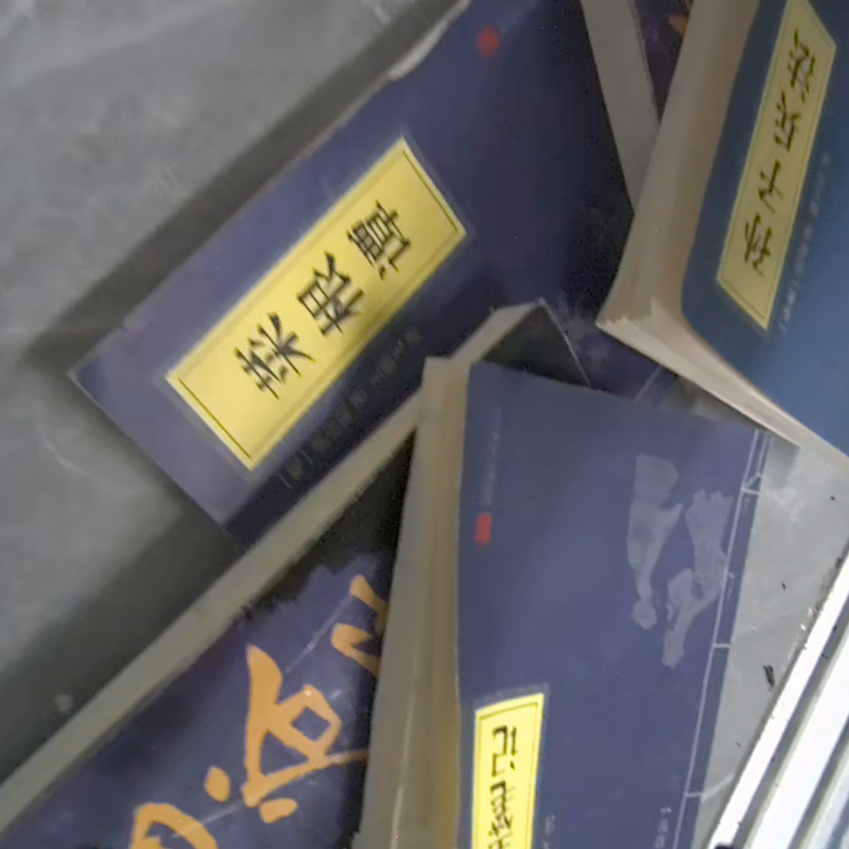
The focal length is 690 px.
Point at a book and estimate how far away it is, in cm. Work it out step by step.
Pixel: (456, 208)
Edges: (210, 513), (611, 139)
Size in the image = sqrt((611 - 210)^2 + (513 - 139)^2) = 548 px
True size: about 16.7 cm
Depth = focal length * true size / size in the image = 690 * 16.7 / 548 = 21.0 cm
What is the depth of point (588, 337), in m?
0.224
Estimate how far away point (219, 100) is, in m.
0.186
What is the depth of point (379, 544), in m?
0.176
